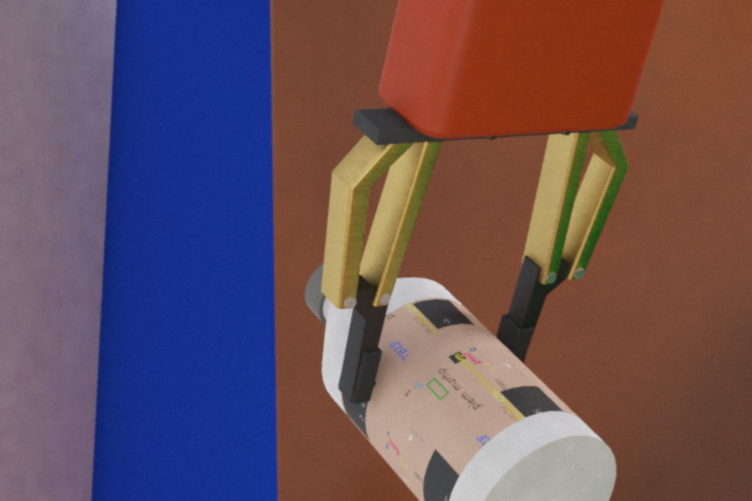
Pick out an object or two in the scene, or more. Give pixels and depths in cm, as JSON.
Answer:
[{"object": "bottle", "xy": [462, 406], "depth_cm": 54.9}]

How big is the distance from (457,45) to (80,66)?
1.195m

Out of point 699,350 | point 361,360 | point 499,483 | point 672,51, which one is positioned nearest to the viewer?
point 499,483

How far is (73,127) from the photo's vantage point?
5.166 feet

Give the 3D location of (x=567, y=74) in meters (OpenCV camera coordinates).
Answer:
(0.067, -0.062, 0.524)

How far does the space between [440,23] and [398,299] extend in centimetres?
14.1

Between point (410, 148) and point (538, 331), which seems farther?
point (538, 331)

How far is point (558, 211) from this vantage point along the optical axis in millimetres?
578

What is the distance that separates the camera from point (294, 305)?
2.592 feet

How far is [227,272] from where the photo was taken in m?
1.657

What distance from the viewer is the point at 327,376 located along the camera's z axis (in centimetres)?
60.9

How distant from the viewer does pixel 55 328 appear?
56.59 inches

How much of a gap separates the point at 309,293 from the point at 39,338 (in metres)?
0.783

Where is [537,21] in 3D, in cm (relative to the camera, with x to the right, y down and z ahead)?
(5.4, -7.7, 50.4)

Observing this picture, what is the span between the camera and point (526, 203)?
81.2 cm

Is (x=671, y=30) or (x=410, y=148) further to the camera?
(x=671, y=30)

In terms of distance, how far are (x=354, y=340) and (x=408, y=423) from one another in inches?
1.47

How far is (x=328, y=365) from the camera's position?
1.986ft
